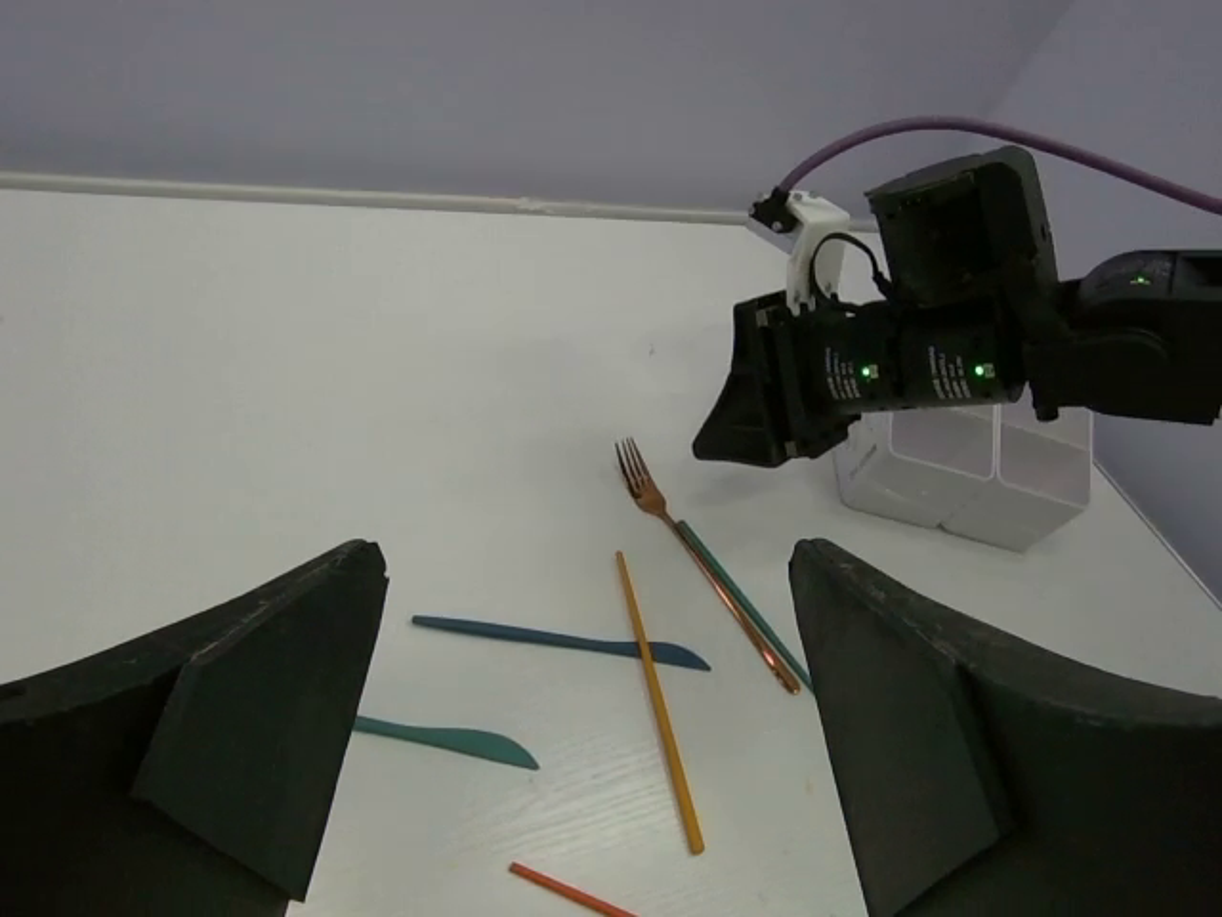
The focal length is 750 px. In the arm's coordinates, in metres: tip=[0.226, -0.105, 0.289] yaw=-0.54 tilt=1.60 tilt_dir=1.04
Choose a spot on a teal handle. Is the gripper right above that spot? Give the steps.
Teal handle: pixel (684, 530)
Going straight down, the gripper lands at: (429, 877)
Error right in the picture ~ 0.144 m
Error up in the picture ~ 0.233 m
Picture right, in the arm's axes = (cos(yaw), sin(yaw)) = (cos(-0.54), sin(-0.54)) = (0.858, -0.514)
Picture up, in the arm's axes = (-sin(yaw), cos(yaw)) = (0.514, 0.858)
Move = error right * picture right + error up * picture up = 0.144 * (0.858, -0.514) + 0.233 * (0.514, 0.858) = (0.243, 0.126) m
New position = tip + move = (0.226, -0.105) + (0.243, 0.126) = (0.469, 0.021) m
Distance to move = sqrt(0.243**2 + 0.126**2) = 0.274 m
Lined up (within 0.02 m)? 0.274 >= 0.02, so no
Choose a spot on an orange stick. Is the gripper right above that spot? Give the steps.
Orange stick: pixel (527, 874)
Going straight down, the gripper lands at: (429, 877)
Error right in the picture ~ 0.048 m
Error up in the picture ~ 0.004 m
Picture right, in the arm's axes = (cos(yaw), sin(yaw)) = (cos(-0.54), sin(-0.54)) = (0.858, -0.514)
Picture up, in the arm's axes = (-sin(yaw), cos(yaw)) = (0.514, 0.858)
Move = error right * picture right + error up * picture up = 0.048 * (0.858, -0.514) + 0.004 * (0.514, 0.858) = (0.043, -0.021) m
New position = tip + move = (0.226, -0.105) + (0.043, -0.021) = (0.269, -0.126) m
Distance to move = sqrt(0.043**2 + (-0.021)**2) = 0.048 m
Lined up (within 0.02 m)? 0.048 >= 0.02, so no
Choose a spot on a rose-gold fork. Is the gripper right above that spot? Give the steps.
Rose-gold fork: pixel (638, 482)
Going straight down, the gripper lands at: (429, 877)
Error right in the picture ~ 0.110 m
Error up in the picture ~ 0.268 m
Picture right, in the arm's axes = (cos(yaw), sin(yaw)) = (cos(-0.54), sin(-0.54)) = (0.858, -0.514)
Picture up, in the arm's axes = (-sin(yaw), cos(yaw)) = (0.514, 0.858)
Move = error right * picture right + error up * picture up = 0.110 * (0.858, -0.514) + 0.268 * (0.514, 0.858) = (0.232, 0.173) m
New position = tip + move = (0.226, -0.105) + (0.232, 0.173) = (0.458, 0.068) m
Distance to move = sqrt(0.232**2 + 0.173**2) = 0.289 m
Lined up (within 0.02 m)? 0.289 >= 0.02, so no
